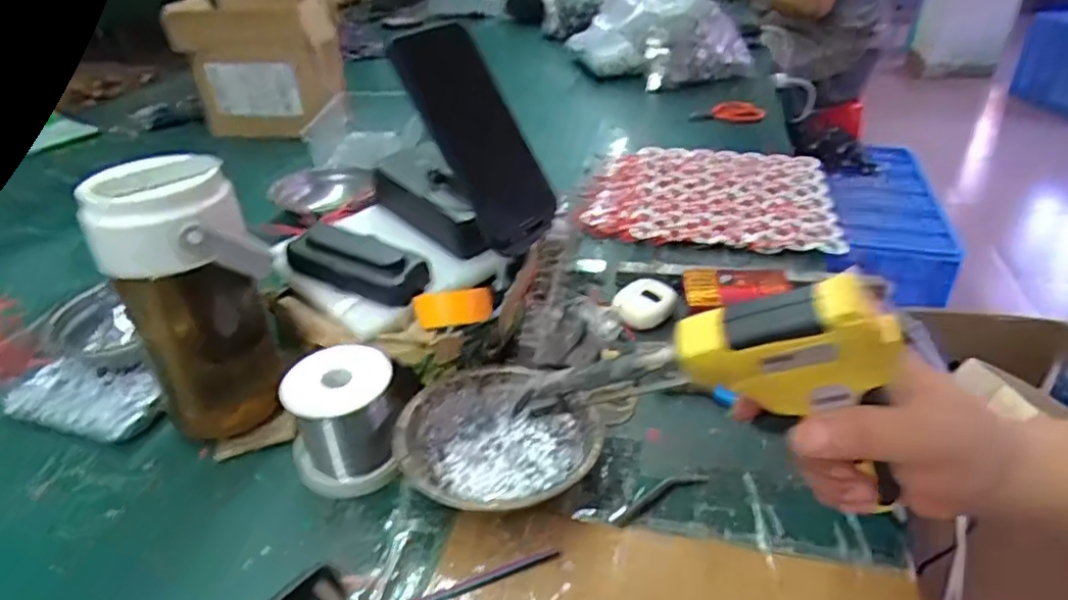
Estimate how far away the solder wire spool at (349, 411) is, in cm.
43.8
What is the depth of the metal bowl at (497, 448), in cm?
42.1
